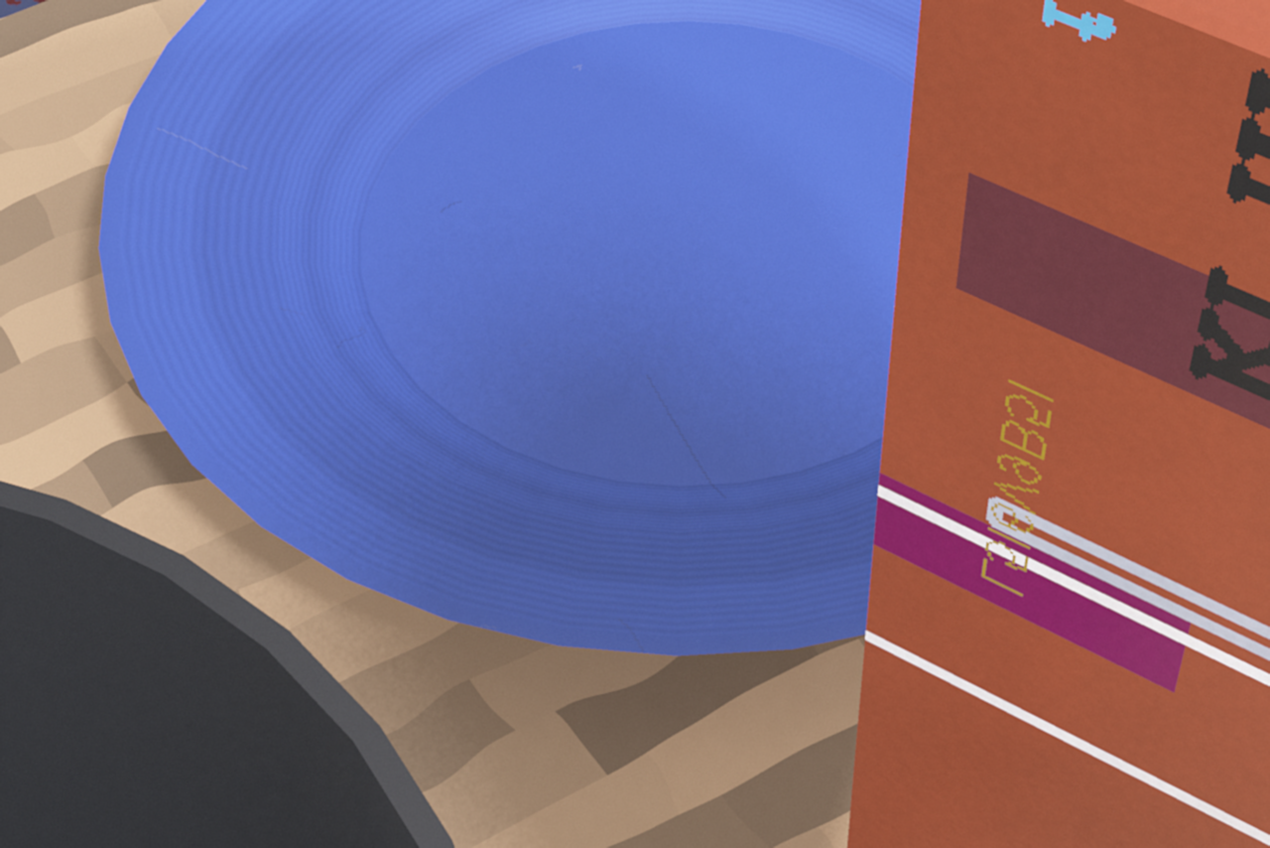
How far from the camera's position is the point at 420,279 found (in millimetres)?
428

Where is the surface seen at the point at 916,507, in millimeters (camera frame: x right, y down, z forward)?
(22, 7, 216)

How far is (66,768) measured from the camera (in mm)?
316

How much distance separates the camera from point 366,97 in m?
0.449

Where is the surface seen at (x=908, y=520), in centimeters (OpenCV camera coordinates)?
(2.2, 0.8, 21.7)

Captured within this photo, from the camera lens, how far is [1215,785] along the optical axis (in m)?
0.217

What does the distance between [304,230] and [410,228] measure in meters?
0.017

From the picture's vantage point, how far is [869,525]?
386mm

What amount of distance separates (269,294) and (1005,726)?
0.212m

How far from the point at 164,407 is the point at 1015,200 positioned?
22.9 cm

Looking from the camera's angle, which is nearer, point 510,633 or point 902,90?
point 510,633

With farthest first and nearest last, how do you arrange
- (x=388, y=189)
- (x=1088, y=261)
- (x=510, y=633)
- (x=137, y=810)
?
(x=388, y=189) → (x=510, y=633) → (x=137, y=810) → (x=1088, y=261)

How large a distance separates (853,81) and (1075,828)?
0.790 feet

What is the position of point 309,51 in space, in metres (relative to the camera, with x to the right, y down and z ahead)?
(-0.053, -0.061, 0.451)

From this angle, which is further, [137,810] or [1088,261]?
[137,810]

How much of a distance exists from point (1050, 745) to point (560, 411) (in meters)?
0.191

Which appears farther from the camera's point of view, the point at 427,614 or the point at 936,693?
the point at 427,614

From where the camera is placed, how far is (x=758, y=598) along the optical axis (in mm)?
374

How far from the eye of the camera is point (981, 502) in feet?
0.690

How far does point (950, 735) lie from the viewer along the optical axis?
23.4cm

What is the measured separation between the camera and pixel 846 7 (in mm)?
463

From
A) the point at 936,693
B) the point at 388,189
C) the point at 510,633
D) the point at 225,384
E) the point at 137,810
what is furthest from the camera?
the point at 388,189

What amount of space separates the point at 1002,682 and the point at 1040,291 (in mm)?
45
